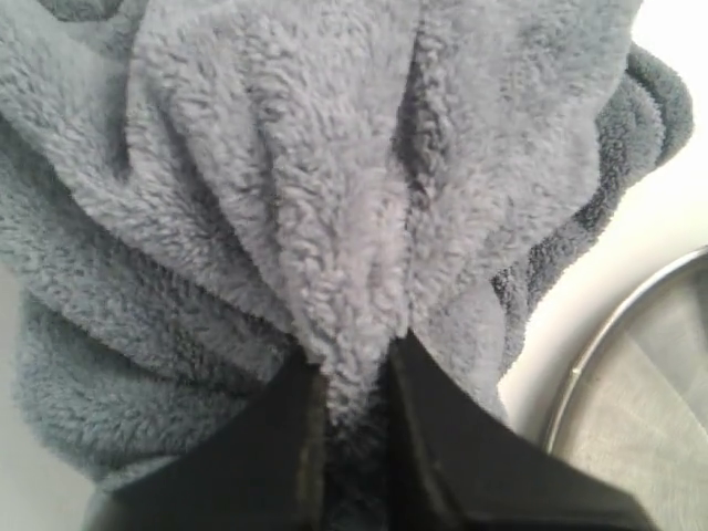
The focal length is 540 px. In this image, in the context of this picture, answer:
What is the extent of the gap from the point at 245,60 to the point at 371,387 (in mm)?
70

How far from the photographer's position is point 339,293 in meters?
0.105

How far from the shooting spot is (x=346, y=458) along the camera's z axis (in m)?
0.104

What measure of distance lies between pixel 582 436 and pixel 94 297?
0.708 feet

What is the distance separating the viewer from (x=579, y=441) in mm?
248

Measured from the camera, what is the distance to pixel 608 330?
0.245m

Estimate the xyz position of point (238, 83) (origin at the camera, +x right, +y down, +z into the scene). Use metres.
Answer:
(-0.023, -0.032, 0.111)

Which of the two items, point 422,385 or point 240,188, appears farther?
point 240,188

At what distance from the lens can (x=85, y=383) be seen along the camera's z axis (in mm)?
143

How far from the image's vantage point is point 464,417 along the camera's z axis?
0.261 ft

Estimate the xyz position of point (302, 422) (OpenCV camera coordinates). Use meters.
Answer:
(-0.007, 0.026, 0.078)

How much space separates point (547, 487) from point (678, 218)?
26.0cm

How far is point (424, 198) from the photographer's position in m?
0.123

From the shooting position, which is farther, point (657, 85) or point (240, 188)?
point (657, 85)

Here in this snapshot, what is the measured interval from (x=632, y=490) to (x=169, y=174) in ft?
0.840

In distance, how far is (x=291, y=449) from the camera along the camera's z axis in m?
0.070

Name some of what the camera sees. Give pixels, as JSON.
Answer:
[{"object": "towel", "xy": [332, 189]}]

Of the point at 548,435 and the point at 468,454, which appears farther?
the point at 548,435
